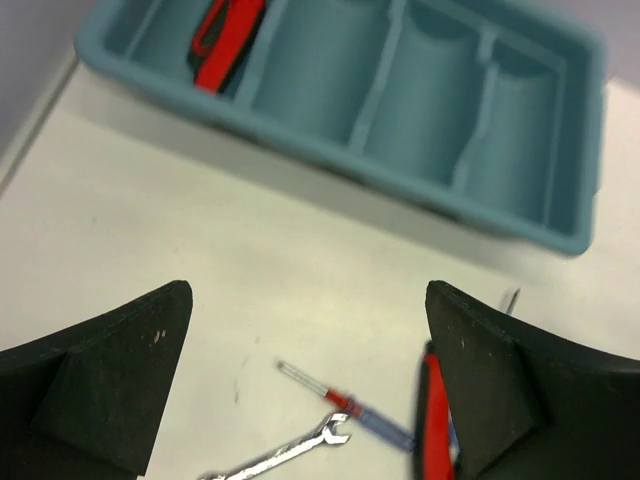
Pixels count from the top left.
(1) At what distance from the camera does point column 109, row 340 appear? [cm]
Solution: It's roughly 9.4 cm from the lens.
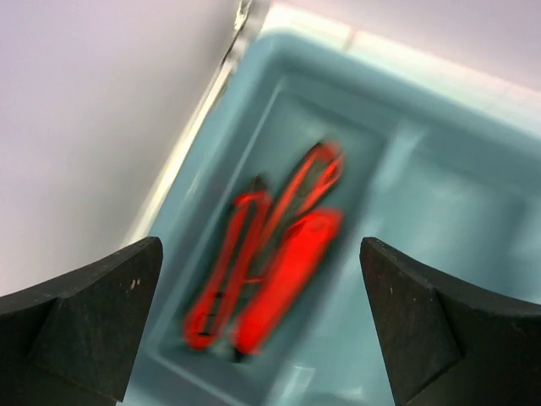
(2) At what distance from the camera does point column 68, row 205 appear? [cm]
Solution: It's roughly 25.9 cm from the lens.
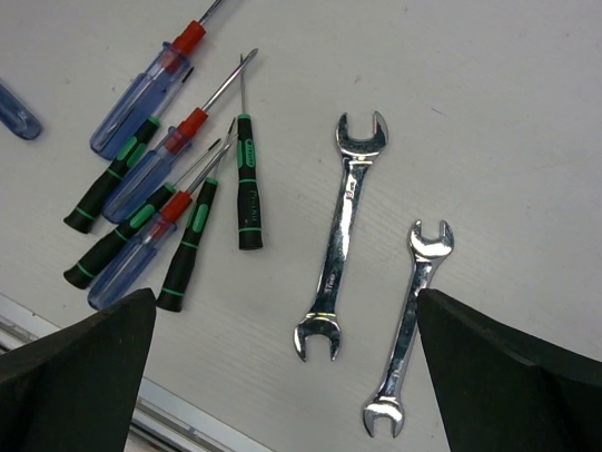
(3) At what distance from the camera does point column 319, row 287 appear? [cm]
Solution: It's roughly 31.1 cm from the lens.
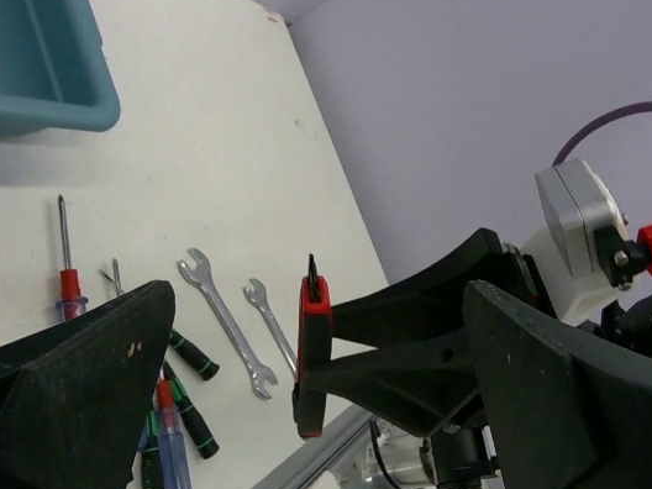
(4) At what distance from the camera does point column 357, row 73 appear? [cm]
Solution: It's roughly 93.1 cm from the lens.
